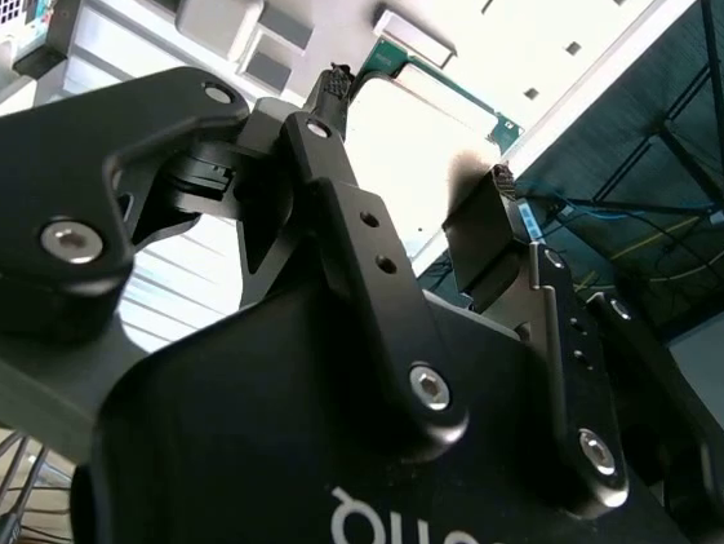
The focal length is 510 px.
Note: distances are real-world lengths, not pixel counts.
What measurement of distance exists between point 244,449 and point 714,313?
1.460 metres

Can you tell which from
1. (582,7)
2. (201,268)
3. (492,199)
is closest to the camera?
(492,199)

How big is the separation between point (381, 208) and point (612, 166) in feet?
4.678

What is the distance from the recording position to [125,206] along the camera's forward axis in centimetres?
8.9

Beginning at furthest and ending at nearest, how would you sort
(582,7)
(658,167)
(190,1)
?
(658,167) > (582,7) > (190,1)

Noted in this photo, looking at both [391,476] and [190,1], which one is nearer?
[391,476]

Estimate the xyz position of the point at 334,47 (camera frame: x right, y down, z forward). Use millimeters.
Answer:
(-19, -156, 353)

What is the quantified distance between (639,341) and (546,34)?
0.297 meters

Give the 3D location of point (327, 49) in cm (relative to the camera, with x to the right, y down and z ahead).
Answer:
(-2.4, -15.5, 35.4)

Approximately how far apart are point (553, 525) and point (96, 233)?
2.97 inches

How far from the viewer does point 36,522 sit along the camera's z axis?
4.033ft

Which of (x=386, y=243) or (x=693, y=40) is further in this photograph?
(x=693, y=40)

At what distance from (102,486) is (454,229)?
0.126 meters

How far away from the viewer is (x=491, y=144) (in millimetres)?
156

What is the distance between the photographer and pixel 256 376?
0.223 ft

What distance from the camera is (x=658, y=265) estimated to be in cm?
154.3

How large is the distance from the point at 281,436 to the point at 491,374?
0.043m

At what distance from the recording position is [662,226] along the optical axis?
1.447 m

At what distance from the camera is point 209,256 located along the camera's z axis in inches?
19.47

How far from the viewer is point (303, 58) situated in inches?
14.10

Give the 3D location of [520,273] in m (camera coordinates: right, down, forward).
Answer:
(0.039, 0.000, 0.127)

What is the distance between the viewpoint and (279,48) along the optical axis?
352 mm

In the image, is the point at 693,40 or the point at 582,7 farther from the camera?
the point at 693,40
